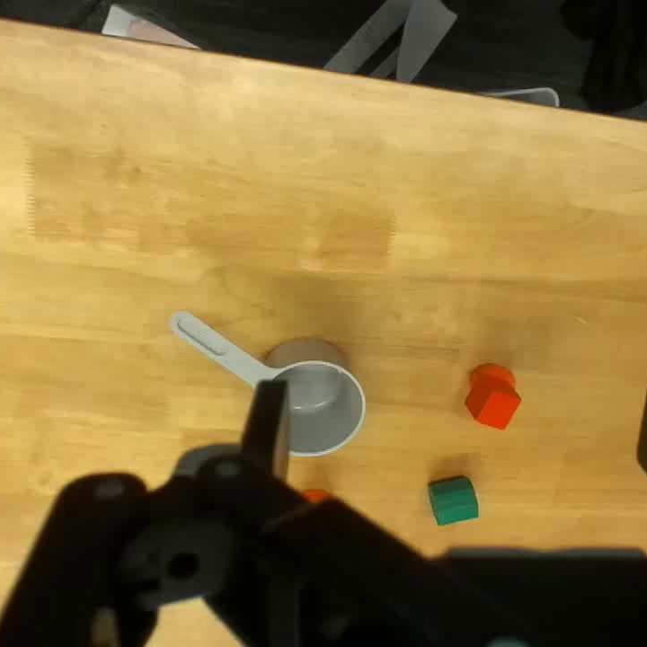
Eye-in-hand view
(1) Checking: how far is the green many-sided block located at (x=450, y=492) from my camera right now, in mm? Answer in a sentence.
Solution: From the lens, the green many-sided block located at (x=450, y=492) is about 610 mm away.
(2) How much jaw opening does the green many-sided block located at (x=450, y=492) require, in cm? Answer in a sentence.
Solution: To fit around the green many-sided block located at (x=450, y=492), the fingers should spread 4.1 cm.
